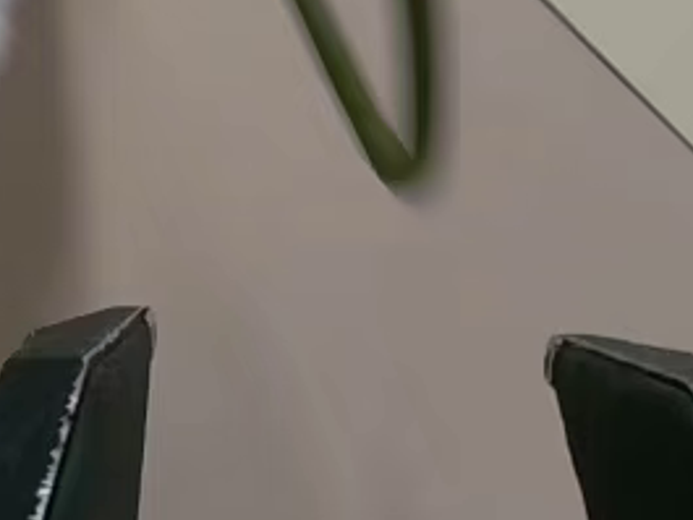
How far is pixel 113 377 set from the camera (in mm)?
79

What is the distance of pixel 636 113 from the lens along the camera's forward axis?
0.32m

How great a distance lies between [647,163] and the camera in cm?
31.0

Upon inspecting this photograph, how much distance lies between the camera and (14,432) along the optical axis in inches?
2.65

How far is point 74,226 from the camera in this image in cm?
22.1

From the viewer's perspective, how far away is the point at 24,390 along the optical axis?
2.81 inches
